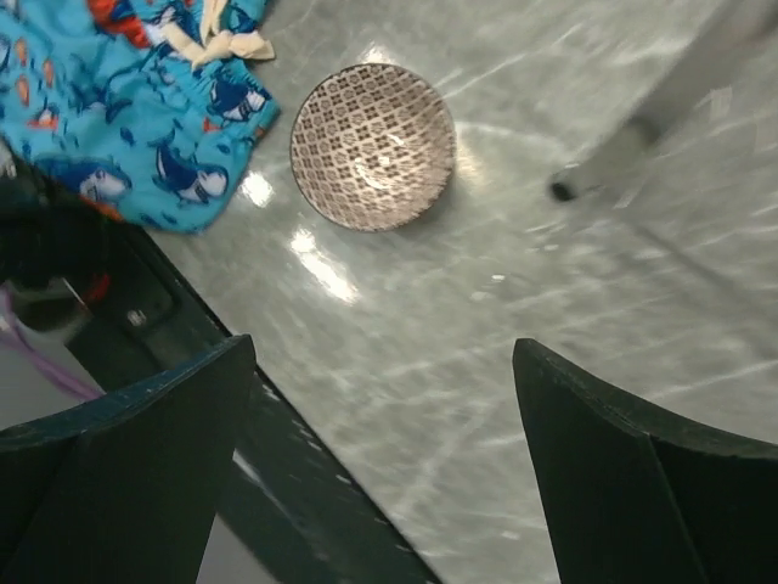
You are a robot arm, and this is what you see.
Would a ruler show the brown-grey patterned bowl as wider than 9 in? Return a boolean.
False

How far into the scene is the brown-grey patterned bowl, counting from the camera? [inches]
15.1

